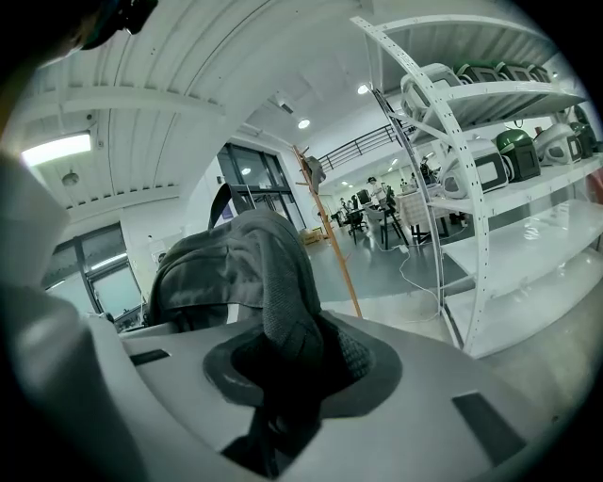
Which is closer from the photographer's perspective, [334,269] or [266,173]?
[334,269]

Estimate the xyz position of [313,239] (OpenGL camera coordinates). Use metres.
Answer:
(0.379, 0.058, -5.542)

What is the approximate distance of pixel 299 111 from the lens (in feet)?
13.701

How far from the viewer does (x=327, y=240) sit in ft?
16.702

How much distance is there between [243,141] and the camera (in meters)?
4.156

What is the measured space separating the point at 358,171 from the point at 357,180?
394 mm

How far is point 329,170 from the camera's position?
20.024 ft

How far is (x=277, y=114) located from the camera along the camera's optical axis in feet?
13.186

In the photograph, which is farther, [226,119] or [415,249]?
[415,249]

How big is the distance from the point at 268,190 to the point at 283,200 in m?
0.791

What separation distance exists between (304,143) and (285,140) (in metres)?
1.033

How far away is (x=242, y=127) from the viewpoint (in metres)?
3.774

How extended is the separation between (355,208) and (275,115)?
4.341 m

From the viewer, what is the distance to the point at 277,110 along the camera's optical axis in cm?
385.7

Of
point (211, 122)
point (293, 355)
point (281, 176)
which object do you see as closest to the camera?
point (293, 355)

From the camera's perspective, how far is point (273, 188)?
17.146 feet

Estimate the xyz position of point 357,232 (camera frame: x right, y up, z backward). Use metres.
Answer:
(1.744, 0.292, -4.430)
